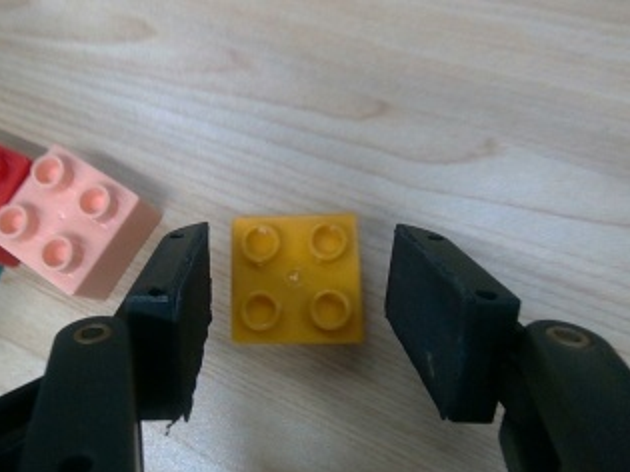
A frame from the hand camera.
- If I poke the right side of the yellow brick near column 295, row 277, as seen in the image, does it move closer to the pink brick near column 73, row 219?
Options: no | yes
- yes
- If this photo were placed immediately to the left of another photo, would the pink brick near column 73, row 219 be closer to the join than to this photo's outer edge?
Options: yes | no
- no
